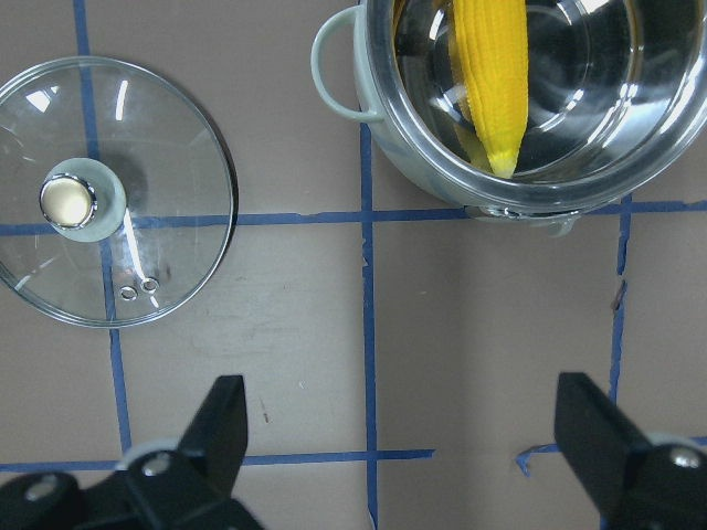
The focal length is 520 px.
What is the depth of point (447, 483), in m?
0.521
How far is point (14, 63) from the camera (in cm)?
44.3
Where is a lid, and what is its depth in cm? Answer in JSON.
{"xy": [118, 177], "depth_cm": 46.1}
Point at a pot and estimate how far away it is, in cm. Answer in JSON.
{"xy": [616, 83], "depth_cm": 39.1}
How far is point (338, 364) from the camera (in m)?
0.497
